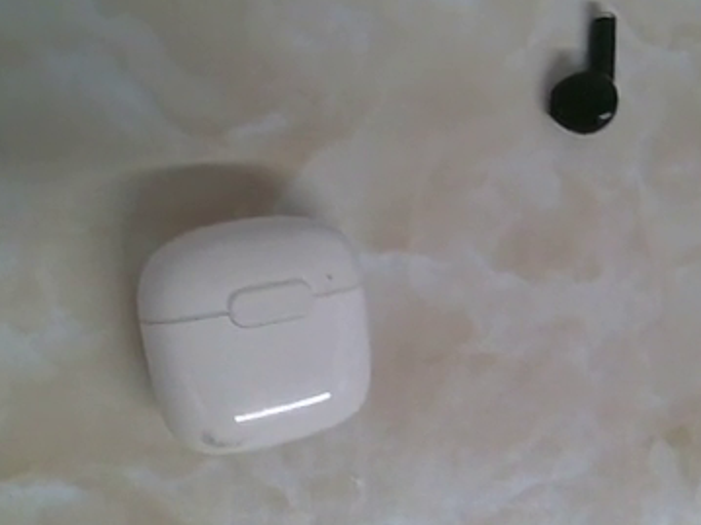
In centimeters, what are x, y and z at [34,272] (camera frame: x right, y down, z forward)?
(-6.1, 0.2, 15.3)

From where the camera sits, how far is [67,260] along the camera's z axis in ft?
0.508

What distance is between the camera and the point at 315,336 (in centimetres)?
15.3

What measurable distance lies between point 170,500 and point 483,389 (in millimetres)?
79

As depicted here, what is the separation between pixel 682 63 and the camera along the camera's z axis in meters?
0.212

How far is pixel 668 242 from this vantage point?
21.3 centimetres

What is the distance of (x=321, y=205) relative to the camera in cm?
17.4

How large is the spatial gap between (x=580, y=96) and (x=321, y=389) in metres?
0.099

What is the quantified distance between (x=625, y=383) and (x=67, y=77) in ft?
0.521

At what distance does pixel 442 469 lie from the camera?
188mm

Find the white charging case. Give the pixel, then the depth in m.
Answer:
[250,334], 0.147 m

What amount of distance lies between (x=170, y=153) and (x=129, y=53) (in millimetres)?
21

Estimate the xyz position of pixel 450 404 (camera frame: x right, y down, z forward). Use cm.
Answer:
(2.5, 3.5, 18.8)

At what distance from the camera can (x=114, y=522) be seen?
159mm

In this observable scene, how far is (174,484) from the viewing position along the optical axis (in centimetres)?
16.4

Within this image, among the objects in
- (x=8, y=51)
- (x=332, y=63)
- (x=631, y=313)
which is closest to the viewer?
(x=8, y=51)

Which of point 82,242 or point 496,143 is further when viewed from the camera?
point 496,143
